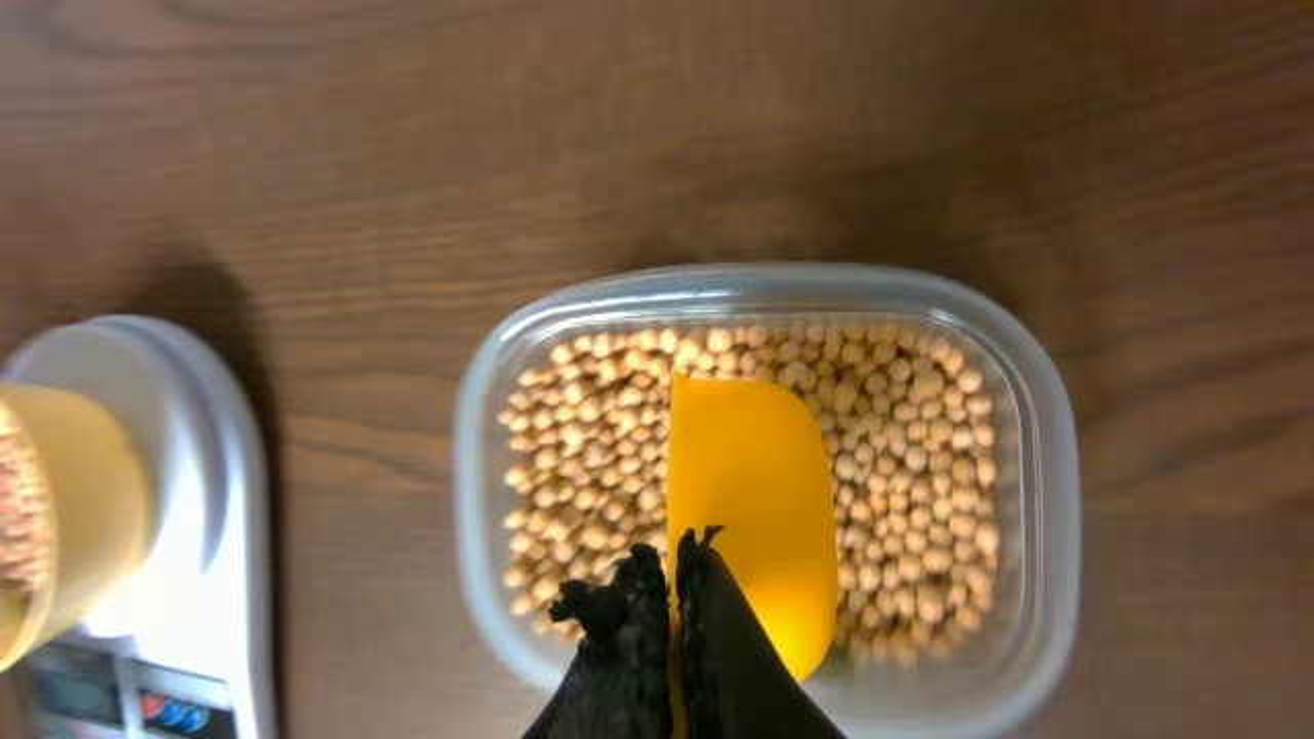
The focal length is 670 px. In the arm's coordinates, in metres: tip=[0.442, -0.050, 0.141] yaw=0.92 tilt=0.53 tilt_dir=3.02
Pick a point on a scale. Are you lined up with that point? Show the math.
Scale: pixel (157, 670)
Going straight down, the gripper lands at: (774, 472)
Offset right in the image ~ -0.290 m
Offset up in the image ~ -0.105 m
Image right, in the arm's axes = (cos(yaw), sin(yaw)) = (cos(0.92), sin(0.92)) = (0.606, 0.796)
Image up, in the arm's axes = (-sin(yaw), cos(yaw)) = (-0.796, 0.606)
Move = offset right * image right + offset up * image up = -0.290 * (0.606, 0.796) + (-0.105) * (-0.796, 0.606) = (-0.092, -0.294) m
Target = tip + move = (0.442, -0.050) + (-0.092, -0.294) = (0.350, -0.344) m
Length of the move = sqrt((-0.092)**2 + (-0.294)**2) = 0.308 m
Lined up (within 0.02 m)? 0.308 >= 0.02, so no
